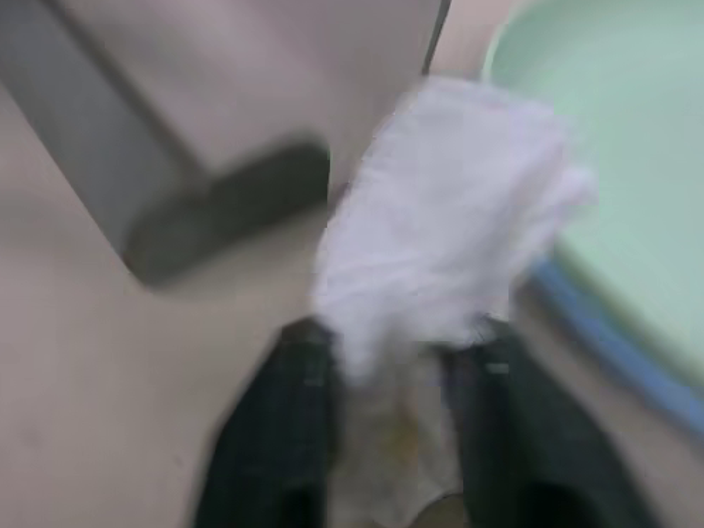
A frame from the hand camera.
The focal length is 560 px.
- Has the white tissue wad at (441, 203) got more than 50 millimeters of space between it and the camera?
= yes
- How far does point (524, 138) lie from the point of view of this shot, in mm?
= 98
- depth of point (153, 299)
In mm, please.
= 129
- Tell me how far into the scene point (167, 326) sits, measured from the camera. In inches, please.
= 4.9
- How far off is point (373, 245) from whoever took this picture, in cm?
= 9.4
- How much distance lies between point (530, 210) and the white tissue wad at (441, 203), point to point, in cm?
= 1.6
